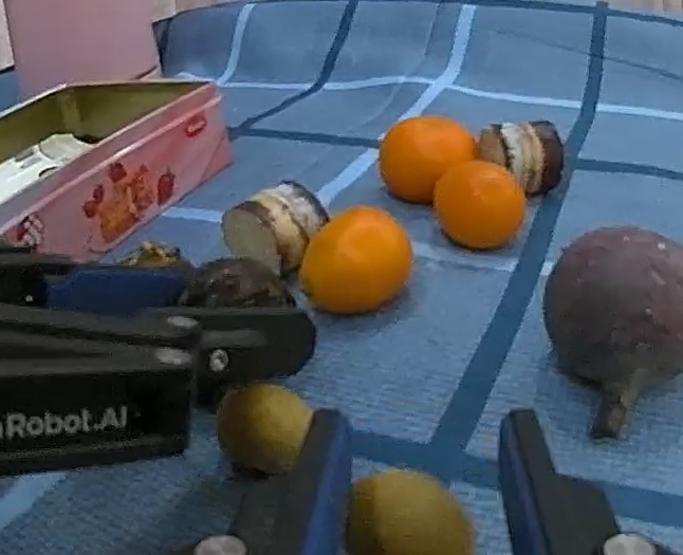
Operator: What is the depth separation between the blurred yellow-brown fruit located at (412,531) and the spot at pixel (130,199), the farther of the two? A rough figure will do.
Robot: 19 cm.
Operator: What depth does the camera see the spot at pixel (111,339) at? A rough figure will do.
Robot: 12 cm.
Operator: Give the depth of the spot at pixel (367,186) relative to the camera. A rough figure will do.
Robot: 32 cm.
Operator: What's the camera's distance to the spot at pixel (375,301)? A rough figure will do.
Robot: 22 cm.
